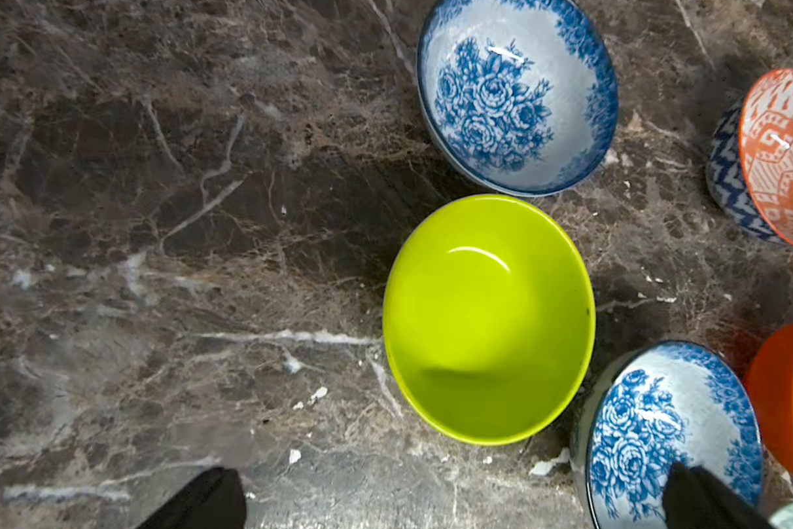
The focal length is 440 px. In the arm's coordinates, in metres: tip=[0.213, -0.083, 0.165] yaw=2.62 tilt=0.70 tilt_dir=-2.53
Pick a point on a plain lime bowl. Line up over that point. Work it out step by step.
Plain lime bowl: at (488, 308)
Going straight down, the gripper lands at: (360, 381)
Gap right in the picture ≈ 0.072 m
Gap up in the picture ≈ 0.037 m
Picture right, in the arm's axes = (cos(yaw), sin(yaw)) = (cos(2.62), sin(2.62)) = (-0.867, 0.498)
Picture up, in the arm's axes = (-sin(yaw), cos(yaw)) = (-0.498, -0.867)
Move = gap right · picture right + gap up · picture up = 0.072 · (-0.867, 0.498) + 0.037 · (-0.498, -0.867) = (-0.081, 0.004) m
Goal = tip + move = (0.213, -0.083) + (-0.081, 0.004) = (0.132, -0.079) m
Distance to move = √((-0.081)² + 0.004²) = 0.081 m
Lined up before the move (within 0.02 m)? 0.081 ≥ 0.02, so no
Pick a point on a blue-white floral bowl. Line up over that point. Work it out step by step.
Blue-white floral bowl: at (667, 408)
Going straight down, the gripper lands at: (360, 381)
Gap right in the picture ≈ 0.194 m
Gap up in the picture ≈ -0.025 m
Picture right, in the arm's axes = (cos(yaw), sin(yaw)) = (cos(2.62), sin(2.62)) = (-0.867, 0.498)
Picture up, in the arm's axes = (-sin(yaw), cos(yaw)) = (-0.498, -0.867)
Move = gap right · picture right + gap up · picture up = 0.194 · (-0.867, 0.498) + (-0.025) · (-0.498, -0.867) = (-0.156, 0.118) m
Goal = tip + move = (0.213, -0.083) + (-0.156, 0.118) = (0.057, 0.035) m
Distance to move = √((-0.156)² + 0.118²) = 0.196 m
Lined up before the move (within 0.02 m)? 0.196 ≥ 0.02, so no
